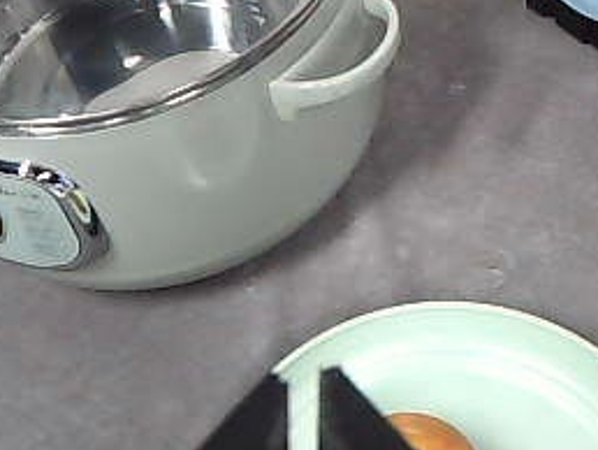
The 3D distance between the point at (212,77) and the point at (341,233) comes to 14.3 centimetres.
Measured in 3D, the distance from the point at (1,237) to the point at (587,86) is 32.1 centimetres.
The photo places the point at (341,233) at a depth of 54.3 centimetres.
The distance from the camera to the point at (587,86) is 57.6 centimetres.
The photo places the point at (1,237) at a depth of 47.6 centimetres.
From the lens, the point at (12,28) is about 57.7 centimetres away.
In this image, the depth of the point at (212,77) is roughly 43.0 centimetres.
